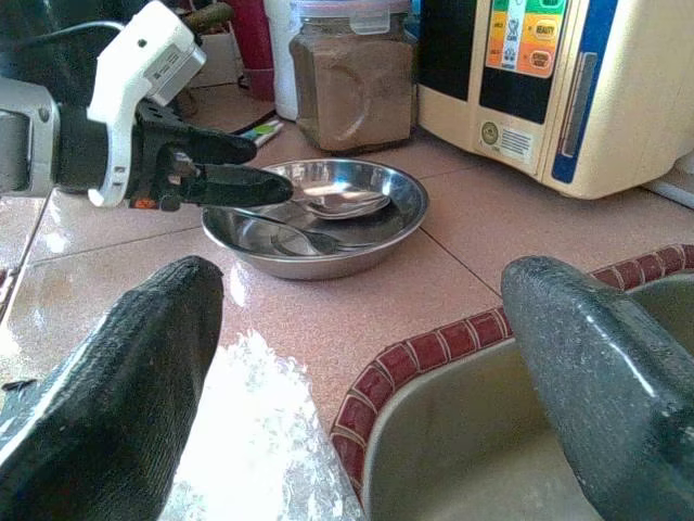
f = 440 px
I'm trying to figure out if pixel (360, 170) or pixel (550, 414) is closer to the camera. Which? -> pixel (550, 414)
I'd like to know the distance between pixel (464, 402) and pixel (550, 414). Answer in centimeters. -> about 19.0 cm
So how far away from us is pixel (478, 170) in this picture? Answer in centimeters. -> about 41.7 cm
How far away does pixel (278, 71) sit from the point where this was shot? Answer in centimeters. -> about 56.1 cm
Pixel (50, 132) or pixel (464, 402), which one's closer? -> pixel (50, 132)
